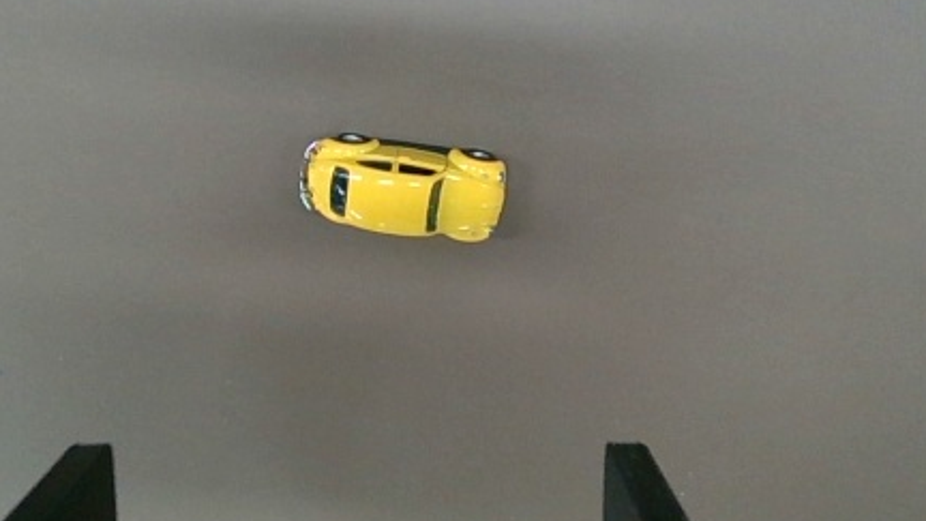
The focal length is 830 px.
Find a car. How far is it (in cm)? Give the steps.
Position in the image: (401, 185)
Endpoints: (304, 175), (503, 202)
Span in pixels = sqrt((503 - 304)^2 + (202 - 175)^2) = 201 px
True span ≈ 10.6 cm
Depth = focal length * true span / span in pixels = 830 * 10.6 / 201 = 43.8 cm
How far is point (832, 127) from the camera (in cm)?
43.8
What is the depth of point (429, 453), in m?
0.510
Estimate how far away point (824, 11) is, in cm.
41.9
